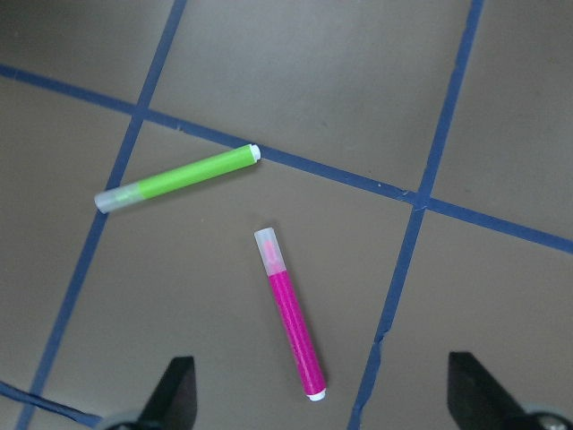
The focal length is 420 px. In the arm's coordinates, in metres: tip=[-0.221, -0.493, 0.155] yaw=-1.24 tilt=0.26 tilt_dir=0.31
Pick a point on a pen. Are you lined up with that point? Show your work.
Pen: pixel (289, 309)
Going straight down, the gripper lands at: (304, 322)
Error right in the picture: about -0.011 m
Error up in the picture: about 0.010 m
Picture right, in the arm's axes = (cos(yaw), sin(yaw)) = (cos(-1.24), sin(-1.24)) = (0.325, -0.946)
Picture up, in the arm's axes = (-sin(yaw), cos(yaw)) = (0.946, 0.325)
Move = error right * picture right + error up * picture up = -0.011 * (0.325, -0.946) + 0.010 * (0.946, 0.325) = (0.006, 0.014) m
Target = tip + move = (-0.221, -0.493) + (0.006, 0.014) = (-0.215, -0.479) m
Distance to move = sqrt(0.006^2 + 0.014^2) = 0.015 m
Lined up (within 0.02 m)? 0.015 < 0.02, so yes
